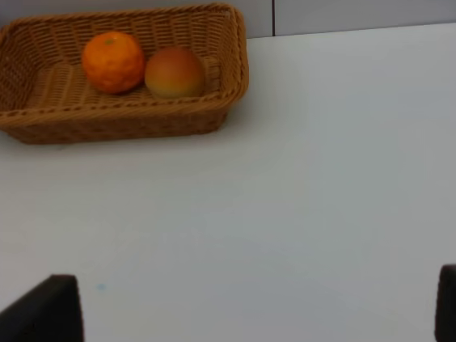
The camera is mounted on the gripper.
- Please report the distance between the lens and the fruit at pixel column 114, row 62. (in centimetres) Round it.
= 55
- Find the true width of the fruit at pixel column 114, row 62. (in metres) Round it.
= 0.07
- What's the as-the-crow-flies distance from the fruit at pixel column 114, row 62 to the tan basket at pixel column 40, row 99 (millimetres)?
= 118
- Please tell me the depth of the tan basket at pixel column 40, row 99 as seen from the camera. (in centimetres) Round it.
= 60
